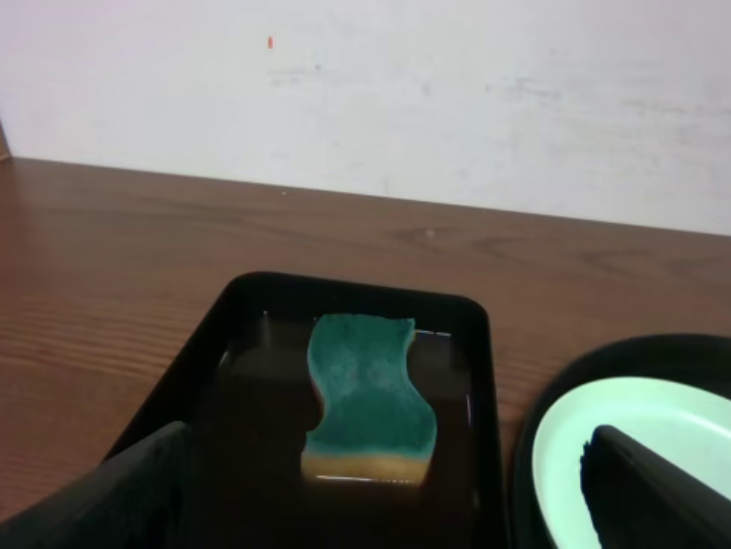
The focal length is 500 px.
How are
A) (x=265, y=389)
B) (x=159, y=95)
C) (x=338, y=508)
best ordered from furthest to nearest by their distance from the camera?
(x=159, y=95) > (x=265, y=389) > (x=338, y=508)

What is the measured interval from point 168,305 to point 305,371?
0.140 m

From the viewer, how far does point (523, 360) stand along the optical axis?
1.215 feet

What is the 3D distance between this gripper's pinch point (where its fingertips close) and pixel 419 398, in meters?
0.206

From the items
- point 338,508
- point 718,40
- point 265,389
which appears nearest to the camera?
point 338,508

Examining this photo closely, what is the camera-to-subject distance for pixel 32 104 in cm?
62.3

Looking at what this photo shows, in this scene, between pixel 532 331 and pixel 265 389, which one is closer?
pixel 265 389

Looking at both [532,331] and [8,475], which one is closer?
[8,475]

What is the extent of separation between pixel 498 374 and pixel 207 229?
1.089 ft

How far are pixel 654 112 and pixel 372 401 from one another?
470mm

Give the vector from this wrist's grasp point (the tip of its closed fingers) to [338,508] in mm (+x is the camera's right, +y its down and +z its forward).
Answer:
(-18, 88, 164)

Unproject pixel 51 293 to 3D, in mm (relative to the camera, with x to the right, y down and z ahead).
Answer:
(-255, 15, 413)

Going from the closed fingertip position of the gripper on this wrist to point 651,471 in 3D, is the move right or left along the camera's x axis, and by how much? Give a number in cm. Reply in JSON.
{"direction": "right", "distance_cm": 3.9}

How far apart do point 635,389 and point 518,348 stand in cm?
9.1

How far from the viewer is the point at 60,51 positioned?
584 millimetres

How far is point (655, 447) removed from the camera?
0.293m

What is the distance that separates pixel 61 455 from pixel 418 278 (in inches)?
11.80

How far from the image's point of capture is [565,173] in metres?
0.574

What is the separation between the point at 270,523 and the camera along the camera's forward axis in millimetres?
251

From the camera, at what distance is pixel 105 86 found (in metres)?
0.597

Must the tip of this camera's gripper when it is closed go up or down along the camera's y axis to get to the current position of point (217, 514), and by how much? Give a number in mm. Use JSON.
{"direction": "down", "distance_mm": 88}

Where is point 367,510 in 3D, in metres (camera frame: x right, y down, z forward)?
(0.001, 0.123, 0.258)

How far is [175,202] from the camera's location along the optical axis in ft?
1.881

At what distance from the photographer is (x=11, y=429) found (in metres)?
0.298

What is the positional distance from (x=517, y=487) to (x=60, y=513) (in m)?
0.250

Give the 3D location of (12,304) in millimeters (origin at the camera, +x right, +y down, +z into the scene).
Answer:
(-276, 23, 399)
